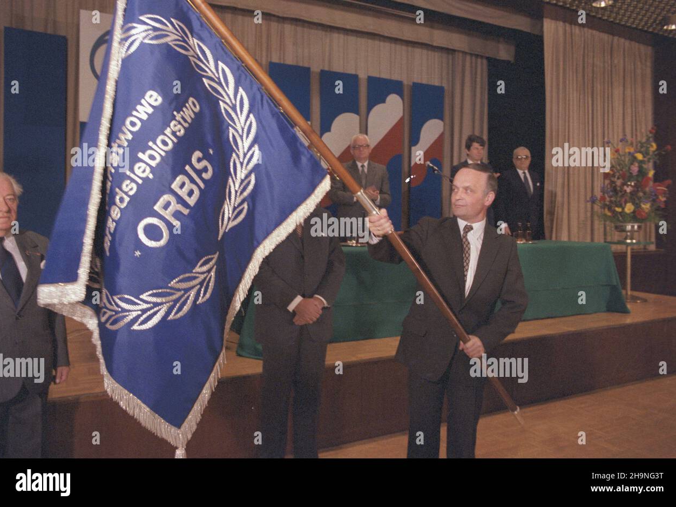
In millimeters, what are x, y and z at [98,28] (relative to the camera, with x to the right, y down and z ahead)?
(-2143, -2015, 5201)

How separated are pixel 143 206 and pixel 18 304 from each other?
854mm

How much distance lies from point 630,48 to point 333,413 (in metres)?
7.25

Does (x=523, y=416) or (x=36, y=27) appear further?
(x=36, y=27)

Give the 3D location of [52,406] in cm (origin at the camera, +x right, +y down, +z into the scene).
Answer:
(-123, 66, 250)

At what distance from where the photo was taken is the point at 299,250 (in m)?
2.59

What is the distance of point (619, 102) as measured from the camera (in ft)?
26.4

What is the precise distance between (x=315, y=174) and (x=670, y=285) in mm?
7522

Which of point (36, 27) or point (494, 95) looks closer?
point (36, 27)

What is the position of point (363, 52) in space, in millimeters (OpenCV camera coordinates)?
(299, -2397, 6909)

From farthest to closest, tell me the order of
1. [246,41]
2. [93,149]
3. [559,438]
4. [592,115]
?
[592,115]
[246,41]
[559,438]
[93,149]

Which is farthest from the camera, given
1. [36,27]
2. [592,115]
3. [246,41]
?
[592,115]

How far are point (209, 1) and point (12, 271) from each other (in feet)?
14.1

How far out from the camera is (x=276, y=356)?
250 cm

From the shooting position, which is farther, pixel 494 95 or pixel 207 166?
pixel 494 95

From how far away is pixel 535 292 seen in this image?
4574 millimetres

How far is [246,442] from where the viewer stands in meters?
2.93

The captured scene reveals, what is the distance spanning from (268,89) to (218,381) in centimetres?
168

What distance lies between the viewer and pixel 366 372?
331 cm

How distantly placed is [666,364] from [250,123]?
4.34m

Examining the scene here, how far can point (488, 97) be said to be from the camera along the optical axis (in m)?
7.95

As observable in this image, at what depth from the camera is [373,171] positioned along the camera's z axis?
16.6 feet

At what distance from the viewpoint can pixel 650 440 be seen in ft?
11.3
